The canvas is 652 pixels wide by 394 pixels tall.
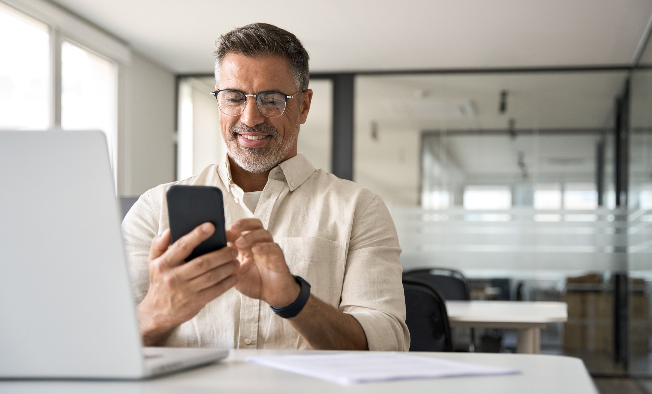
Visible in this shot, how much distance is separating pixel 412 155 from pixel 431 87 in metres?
0.65

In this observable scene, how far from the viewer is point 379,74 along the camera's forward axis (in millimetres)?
5617

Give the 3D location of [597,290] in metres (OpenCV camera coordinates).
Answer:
(2.32, 0.80, 5.19)

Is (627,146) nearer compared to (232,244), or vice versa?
(232,244)

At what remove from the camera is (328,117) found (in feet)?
18.7

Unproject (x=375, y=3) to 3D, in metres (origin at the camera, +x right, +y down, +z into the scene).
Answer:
(0.32, -1.25, 3.94)

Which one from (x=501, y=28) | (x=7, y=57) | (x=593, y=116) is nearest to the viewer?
(x=7, y=57)

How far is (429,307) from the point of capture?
7.40ft

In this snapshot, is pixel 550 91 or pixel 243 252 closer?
pixel 243 252

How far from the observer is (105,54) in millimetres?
4629

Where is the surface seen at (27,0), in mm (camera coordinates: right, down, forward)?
(-1807, -1187, 3684)

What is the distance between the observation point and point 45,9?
3861 mm

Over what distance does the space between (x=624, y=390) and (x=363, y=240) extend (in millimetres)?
4042

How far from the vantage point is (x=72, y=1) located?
13.1ft

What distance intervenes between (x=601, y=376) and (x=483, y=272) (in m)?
1.26

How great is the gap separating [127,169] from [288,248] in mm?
3935

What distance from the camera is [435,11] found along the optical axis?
4.05 meters

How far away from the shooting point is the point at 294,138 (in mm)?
1593

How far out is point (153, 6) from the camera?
13.3 feet

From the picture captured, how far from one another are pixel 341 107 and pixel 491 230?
1769mm

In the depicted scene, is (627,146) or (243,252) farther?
(627,146)

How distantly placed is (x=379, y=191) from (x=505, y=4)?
7.09ft

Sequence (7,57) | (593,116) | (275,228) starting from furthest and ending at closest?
(593,116) → (7,57) → (275,228)
